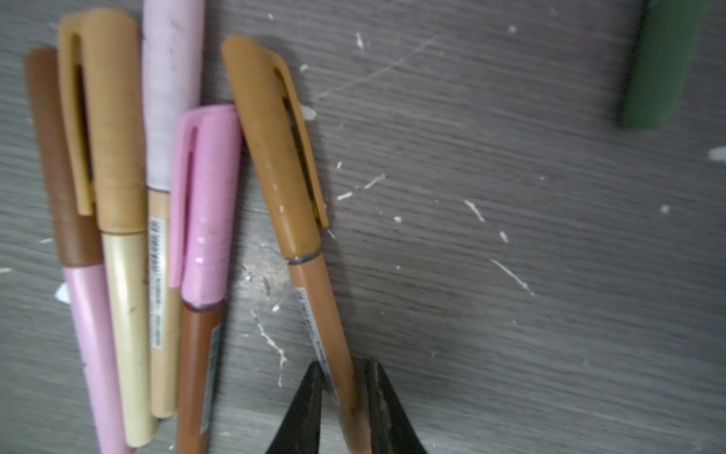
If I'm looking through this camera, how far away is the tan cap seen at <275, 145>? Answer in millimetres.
Approximately 70 millimeters.
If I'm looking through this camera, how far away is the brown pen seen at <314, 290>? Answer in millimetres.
Approximately 78 millimeters.
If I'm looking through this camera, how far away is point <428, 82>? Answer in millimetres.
Approximately 78 millimeters.
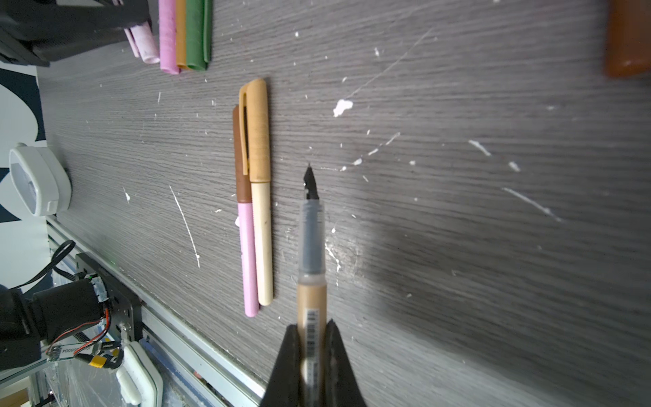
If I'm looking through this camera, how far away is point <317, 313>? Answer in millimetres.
Approximately 83 millimeters.
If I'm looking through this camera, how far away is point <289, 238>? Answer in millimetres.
Approximately 149 millimeters.
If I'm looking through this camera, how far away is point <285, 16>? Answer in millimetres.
Approximately 131 millimeters.
